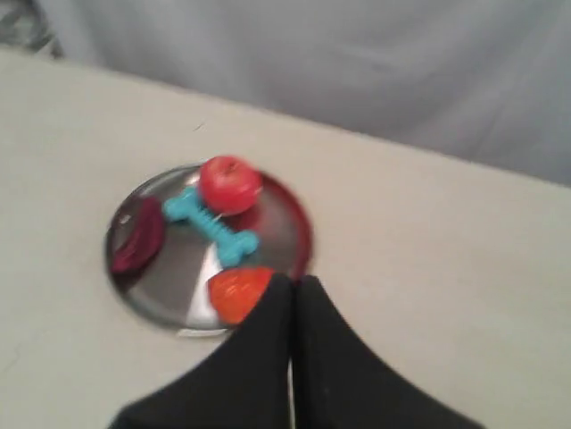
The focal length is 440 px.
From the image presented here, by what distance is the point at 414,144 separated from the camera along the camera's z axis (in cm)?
116.2

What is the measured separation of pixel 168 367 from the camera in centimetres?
47.7

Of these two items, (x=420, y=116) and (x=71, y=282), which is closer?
(x=71, y=282)

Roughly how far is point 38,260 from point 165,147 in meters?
0.23

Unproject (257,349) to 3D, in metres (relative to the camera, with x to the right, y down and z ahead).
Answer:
(-0.005, 0.027, 0.079)

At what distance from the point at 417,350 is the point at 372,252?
0.13 metres

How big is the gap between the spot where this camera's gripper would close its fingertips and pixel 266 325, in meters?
0.03

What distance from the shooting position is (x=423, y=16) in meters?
0.90

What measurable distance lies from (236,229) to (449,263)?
0.28m

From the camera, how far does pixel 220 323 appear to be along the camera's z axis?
497 millimetres

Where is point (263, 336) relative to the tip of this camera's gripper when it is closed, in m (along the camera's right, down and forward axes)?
(-0.006, -0.007, -0.036)

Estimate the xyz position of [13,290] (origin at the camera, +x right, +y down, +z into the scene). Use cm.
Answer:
(-32.3, 11.2, 53.0)

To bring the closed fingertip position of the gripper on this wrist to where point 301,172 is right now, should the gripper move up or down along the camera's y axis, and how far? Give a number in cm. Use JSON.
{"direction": "up", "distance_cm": 7.0}

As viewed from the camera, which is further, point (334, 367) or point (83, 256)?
point (83, 256)

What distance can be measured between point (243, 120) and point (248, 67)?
467 mm

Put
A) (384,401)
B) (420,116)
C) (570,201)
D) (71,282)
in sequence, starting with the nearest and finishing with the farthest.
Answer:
(384,401) < (71,282) < (570,201) < (420,116)

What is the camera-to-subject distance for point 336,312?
96 millimetres

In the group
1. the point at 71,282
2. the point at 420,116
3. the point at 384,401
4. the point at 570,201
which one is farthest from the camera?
the point at 420,116

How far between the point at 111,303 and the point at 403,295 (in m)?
0.35

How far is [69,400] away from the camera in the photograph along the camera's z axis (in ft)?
1.50

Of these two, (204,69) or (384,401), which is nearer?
(384,401)

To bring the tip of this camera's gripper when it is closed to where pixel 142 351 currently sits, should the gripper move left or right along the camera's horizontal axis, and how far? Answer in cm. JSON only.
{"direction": "left", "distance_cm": 15.8}

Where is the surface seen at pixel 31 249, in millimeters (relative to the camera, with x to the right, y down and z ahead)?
(-322, 68, 565)

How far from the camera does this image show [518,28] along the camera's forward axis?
86.0cm

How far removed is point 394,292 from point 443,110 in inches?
26.13

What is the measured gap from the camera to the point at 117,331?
0.50 m

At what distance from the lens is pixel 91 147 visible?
67.7 centimetres
